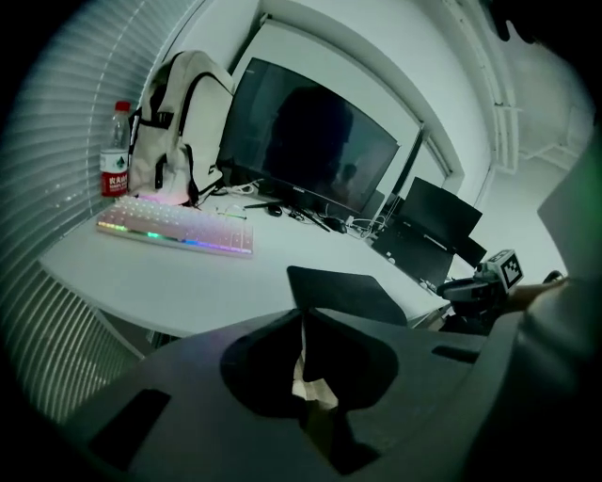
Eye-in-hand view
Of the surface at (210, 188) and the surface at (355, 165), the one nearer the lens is the surface at (210, 188).
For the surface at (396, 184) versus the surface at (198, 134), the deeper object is the surface at (396, 184).
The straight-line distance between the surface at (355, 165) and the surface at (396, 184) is 33.5 in.
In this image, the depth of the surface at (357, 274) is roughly 14.3 in.
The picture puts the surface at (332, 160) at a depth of 18.4 in.
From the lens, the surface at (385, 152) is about 18.8 in away.
